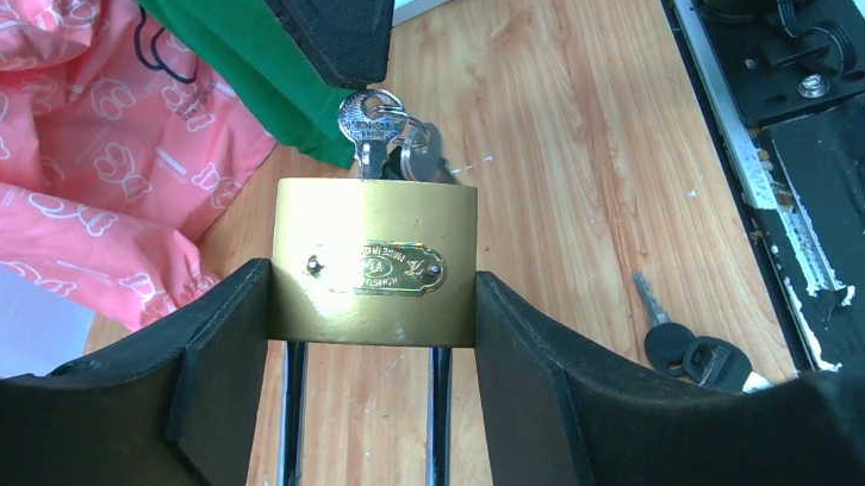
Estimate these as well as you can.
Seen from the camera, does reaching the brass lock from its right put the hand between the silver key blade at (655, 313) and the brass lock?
Yes.
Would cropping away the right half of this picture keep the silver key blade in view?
No.
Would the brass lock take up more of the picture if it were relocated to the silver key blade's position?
No.
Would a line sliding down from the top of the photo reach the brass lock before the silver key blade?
Yes.
